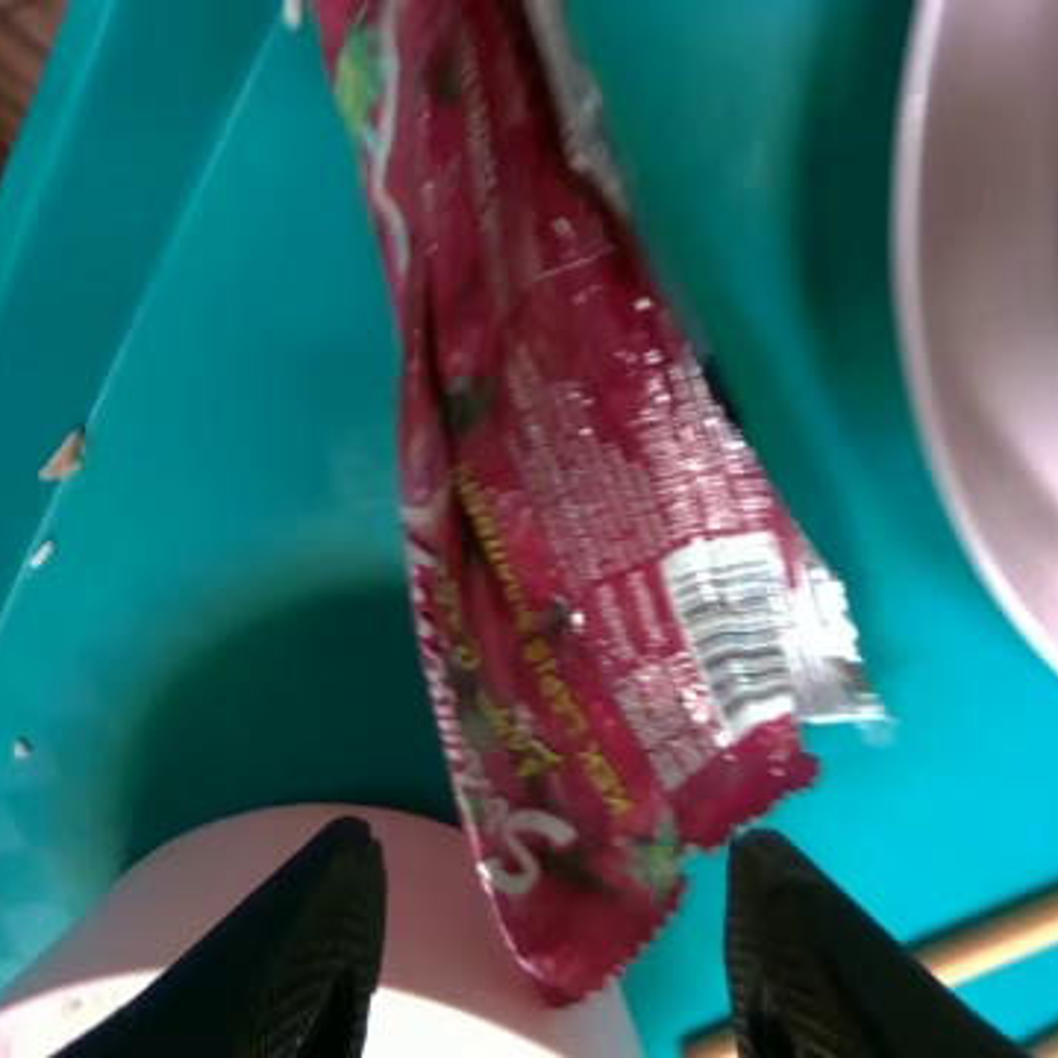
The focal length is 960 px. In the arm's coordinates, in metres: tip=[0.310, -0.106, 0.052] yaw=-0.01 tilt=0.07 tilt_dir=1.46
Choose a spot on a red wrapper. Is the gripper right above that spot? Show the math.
Red wrapper: pixel (603, 542)
Going straight down, the gripper lands at: (550, 715)
Error right in the picture: about 0.007 m
Error up in the picture: about 0.021 m
Picture right, in the arm's axes = (cos(yaw), sin(yaw)) = (cos(-0.01), sin(-0.01)) = (1.000, -0.010)
Picture up, in the arm's axes = (-sin(yaw), cos(yaw)) = (0.010, 1.000)
Move = error right * picture right + error up * picture up = 0.007 * (1.000, -0.010) + 0.021 * (0.010, 1.000) = (0.007, 0.021) m
New position = tip + move = (0.310, -0.106) + (0.007, 0.021) = (0.317, -0.085) m
Length of the move = sqrt(0.007^2 + 0.021^2) = 0.022 m
Lined up (within 0.02 m)? 0.022 >= 0.02, so no
